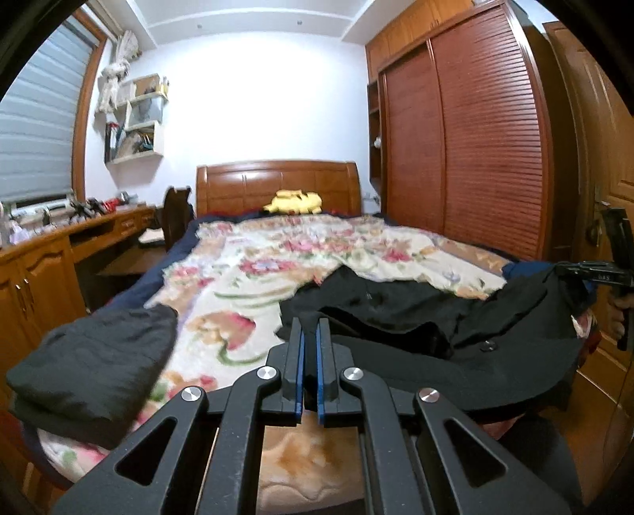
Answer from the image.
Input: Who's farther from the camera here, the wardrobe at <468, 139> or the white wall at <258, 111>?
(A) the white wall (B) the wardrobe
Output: A
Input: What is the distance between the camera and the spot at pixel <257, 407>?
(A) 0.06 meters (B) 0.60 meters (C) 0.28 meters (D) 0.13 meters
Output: A
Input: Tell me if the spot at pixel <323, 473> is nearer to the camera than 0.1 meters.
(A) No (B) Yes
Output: A
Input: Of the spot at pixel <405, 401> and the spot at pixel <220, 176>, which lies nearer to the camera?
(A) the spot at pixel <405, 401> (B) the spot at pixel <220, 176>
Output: A
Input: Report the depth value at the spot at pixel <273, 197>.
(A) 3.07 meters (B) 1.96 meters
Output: B
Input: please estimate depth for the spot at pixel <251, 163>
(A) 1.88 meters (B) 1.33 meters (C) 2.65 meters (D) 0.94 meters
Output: A
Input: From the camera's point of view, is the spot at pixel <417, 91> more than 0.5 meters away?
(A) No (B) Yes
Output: B
